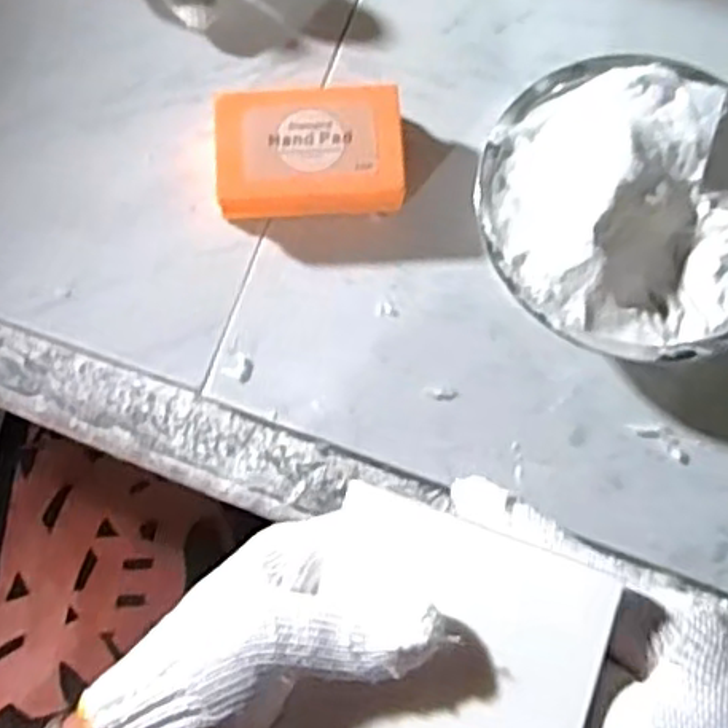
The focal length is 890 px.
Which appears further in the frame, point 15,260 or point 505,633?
point 15,260

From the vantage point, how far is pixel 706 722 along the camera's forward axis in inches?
11.91

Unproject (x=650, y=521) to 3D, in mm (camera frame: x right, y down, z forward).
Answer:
(136, 74, 442)

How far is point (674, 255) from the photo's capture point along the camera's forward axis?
43.9cm

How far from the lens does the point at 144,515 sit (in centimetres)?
54.5

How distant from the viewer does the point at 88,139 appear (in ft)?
1.535

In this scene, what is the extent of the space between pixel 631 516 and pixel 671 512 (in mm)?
19

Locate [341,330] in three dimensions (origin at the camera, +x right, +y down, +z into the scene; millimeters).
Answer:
(-12, -17, 448)

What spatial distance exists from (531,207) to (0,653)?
37.3 cm

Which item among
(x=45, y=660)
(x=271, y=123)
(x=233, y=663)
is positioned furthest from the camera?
(x=45, y=660)

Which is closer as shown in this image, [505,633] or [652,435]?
[505,633]

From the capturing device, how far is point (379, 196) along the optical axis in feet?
1.436

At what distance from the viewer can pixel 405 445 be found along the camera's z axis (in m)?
0.444

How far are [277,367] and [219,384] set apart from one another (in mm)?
31

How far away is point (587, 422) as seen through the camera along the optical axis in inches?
17.57

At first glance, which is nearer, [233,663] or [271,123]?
[233,663]

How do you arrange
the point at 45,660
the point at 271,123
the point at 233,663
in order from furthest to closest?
the point at 45,660, the point at 271,123, the point at 233,663

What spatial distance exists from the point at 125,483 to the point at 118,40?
0.266 metres

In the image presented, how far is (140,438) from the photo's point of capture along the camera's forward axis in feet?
1.480

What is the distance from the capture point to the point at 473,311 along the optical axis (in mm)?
452

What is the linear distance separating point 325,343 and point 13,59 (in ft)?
0.778

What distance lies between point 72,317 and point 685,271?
303mm

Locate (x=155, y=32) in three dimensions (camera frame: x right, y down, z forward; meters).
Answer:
(-0.115, -0.183, 0.474)
